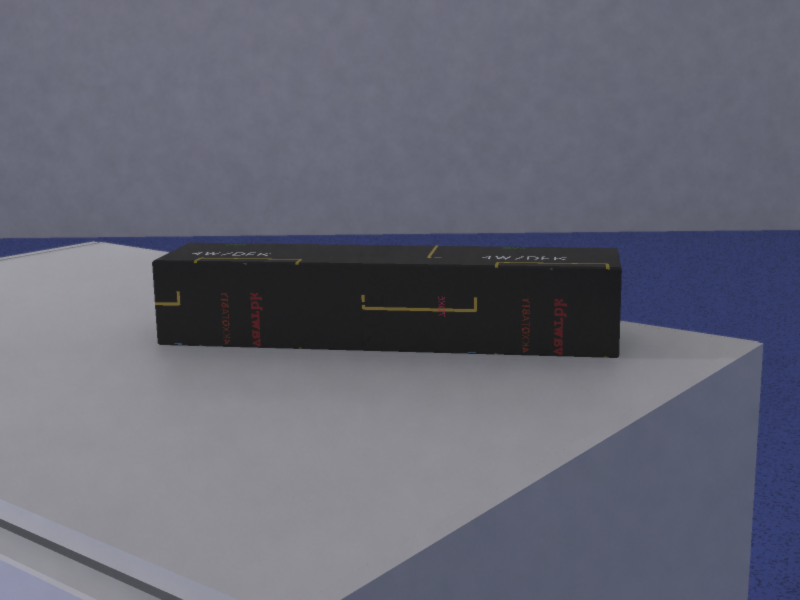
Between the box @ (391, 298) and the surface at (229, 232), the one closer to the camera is the box @ (391, 298).
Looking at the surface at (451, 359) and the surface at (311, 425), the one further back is the surface at (451, 359).
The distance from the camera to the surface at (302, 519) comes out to 30.3 centimeters.
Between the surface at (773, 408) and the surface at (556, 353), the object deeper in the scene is the surface at (773, 408).
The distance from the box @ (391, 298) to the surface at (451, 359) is 3.7 centimeters.
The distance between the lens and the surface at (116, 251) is 72.4 centimeters.
